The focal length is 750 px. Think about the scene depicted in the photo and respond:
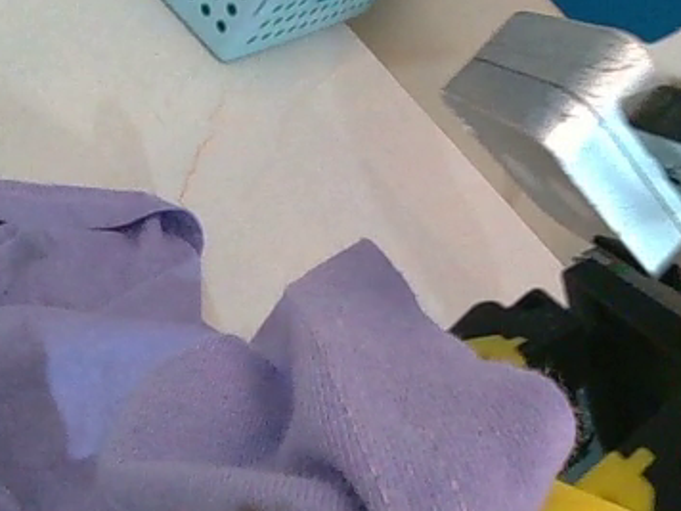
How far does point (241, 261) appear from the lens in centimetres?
42.7

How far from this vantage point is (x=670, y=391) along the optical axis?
0.482 feet

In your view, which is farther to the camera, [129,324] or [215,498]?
[129,324]

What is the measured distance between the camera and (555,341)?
0.541ft

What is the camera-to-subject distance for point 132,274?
363 millimetres

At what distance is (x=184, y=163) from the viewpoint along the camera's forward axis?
443 millimetres

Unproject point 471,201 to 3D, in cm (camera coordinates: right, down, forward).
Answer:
(10.5, -4.3, 59.2)

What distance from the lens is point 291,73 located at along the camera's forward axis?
1.795 ft

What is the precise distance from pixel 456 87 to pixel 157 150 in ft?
1.060

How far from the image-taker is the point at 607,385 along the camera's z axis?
0.172 m

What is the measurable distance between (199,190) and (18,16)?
136mm

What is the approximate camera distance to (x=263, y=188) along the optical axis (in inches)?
18.34

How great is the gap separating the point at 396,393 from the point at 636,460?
70mm

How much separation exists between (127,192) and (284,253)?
0.098 meters

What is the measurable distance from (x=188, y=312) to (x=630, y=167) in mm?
266

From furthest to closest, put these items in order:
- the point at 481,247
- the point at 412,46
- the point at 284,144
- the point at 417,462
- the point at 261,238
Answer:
the point at 412,46
the point at 481,247
the point at 284,144
the point at 261,238
the point at 417,462

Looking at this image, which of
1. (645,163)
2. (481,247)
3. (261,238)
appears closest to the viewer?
(645,163)

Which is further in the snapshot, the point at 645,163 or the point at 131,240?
the point at 131,240

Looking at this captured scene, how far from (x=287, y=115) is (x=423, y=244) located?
128 mm

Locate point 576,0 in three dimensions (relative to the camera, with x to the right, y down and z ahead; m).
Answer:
(0.189, -0.205, 0.576)

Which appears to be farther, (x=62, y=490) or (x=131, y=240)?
(x=131, y=240)

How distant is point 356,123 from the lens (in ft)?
1.842

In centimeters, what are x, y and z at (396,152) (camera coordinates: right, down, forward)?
(4.4, -7.9, 57.1)
